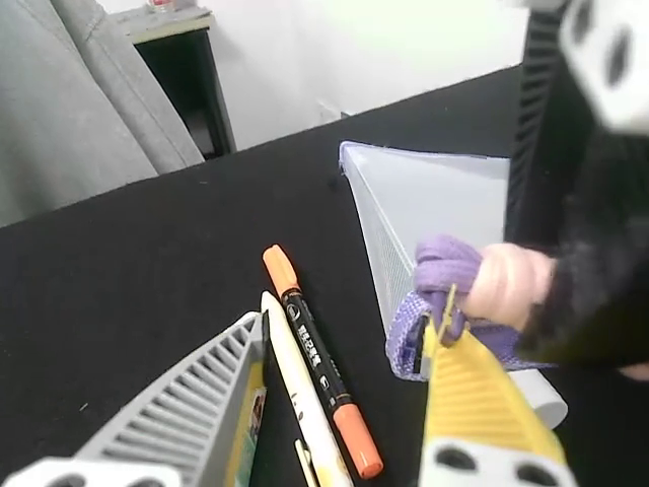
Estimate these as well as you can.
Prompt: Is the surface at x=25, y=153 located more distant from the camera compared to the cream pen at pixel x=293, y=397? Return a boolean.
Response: True

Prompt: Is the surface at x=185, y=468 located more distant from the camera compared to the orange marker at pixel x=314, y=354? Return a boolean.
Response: False

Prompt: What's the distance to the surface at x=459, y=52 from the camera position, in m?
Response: About 0.757 metres.

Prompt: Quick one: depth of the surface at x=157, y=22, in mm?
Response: Estimated at 1042 millimetres.

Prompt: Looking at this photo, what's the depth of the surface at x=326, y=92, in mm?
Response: 1114 millimetres from the camera.

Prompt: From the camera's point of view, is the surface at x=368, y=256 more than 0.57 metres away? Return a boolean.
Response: False

